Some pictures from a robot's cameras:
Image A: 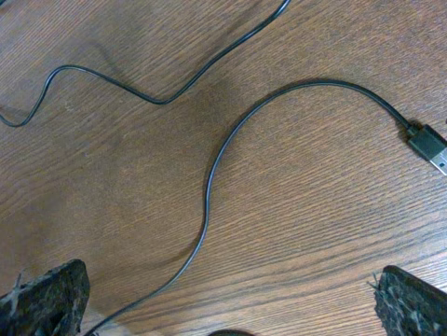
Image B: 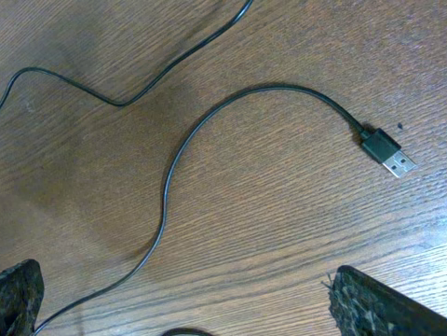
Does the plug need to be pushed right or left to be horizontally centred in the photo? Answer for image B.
left

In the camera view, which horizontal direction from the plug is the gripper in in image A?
left

